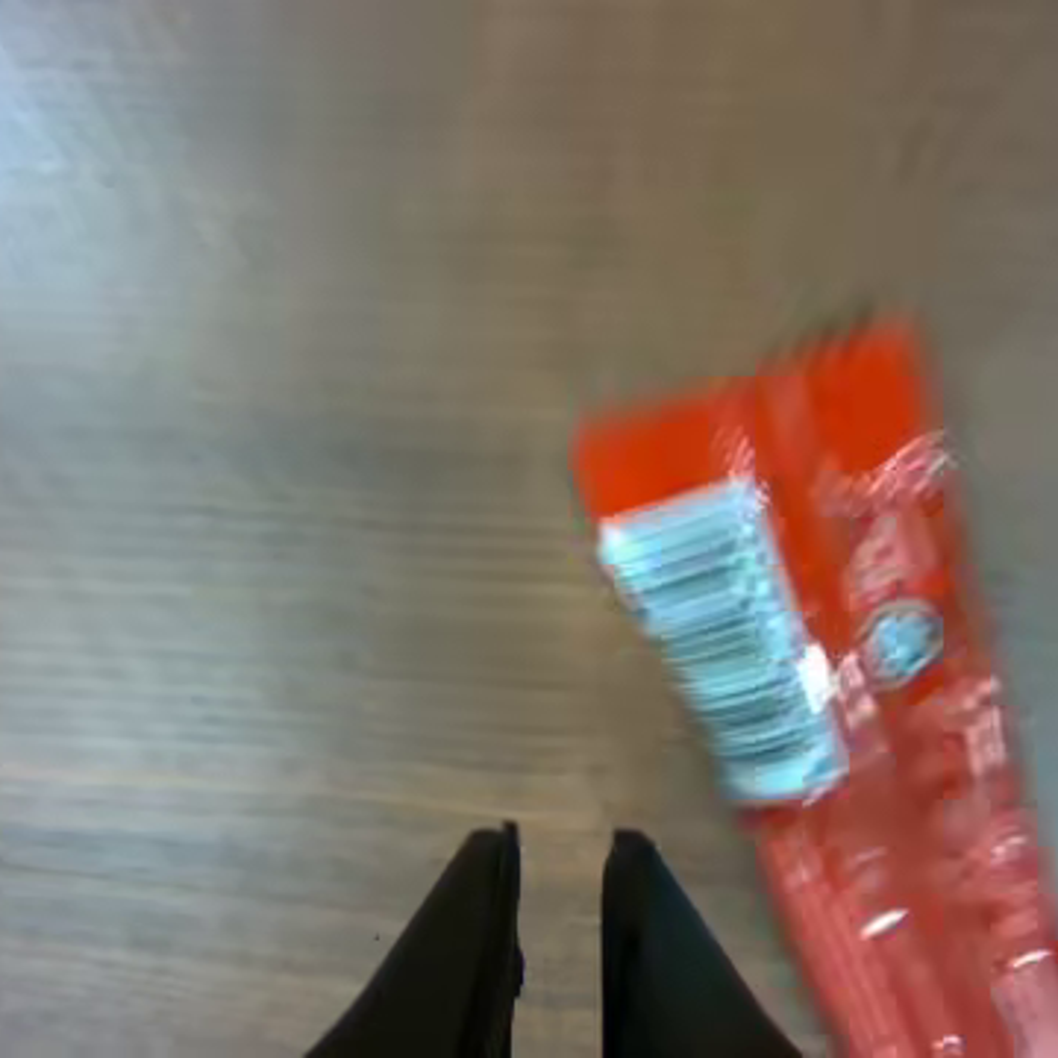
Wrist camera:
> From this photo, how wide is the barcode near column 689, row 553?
1.4 centimeters, roughly.
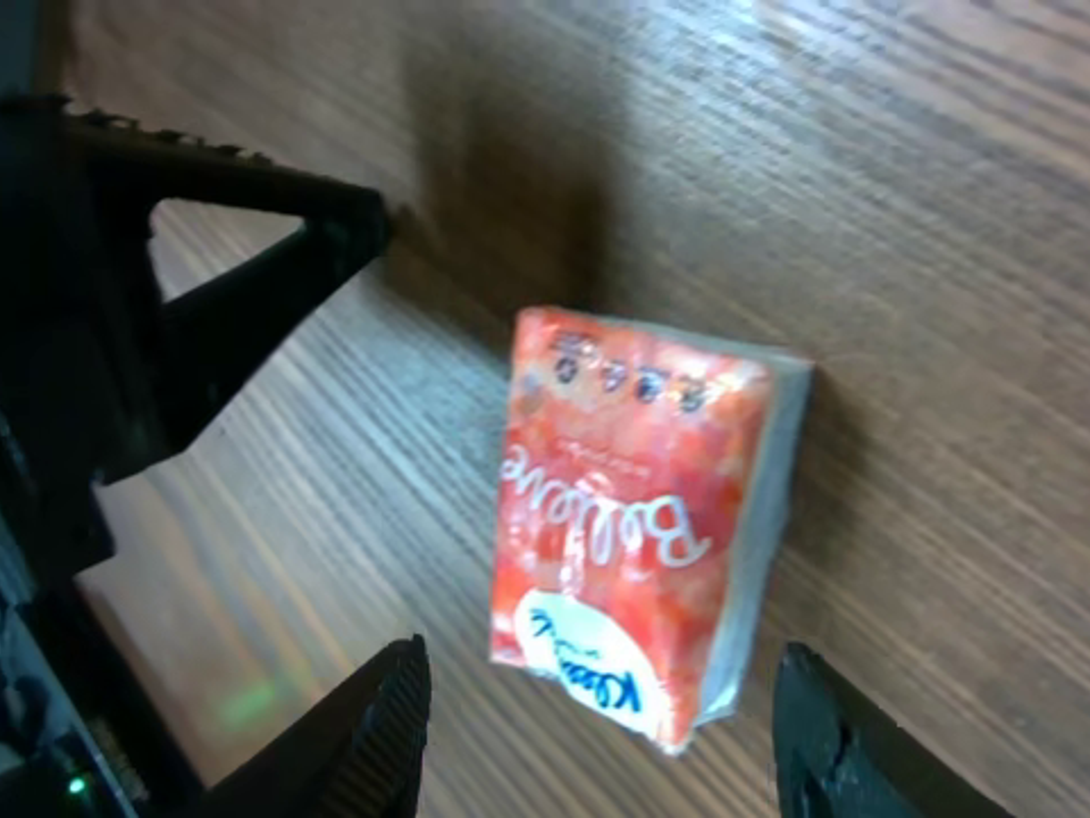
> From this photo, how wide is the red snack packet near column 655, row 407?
5.2 centimeters, roughly.
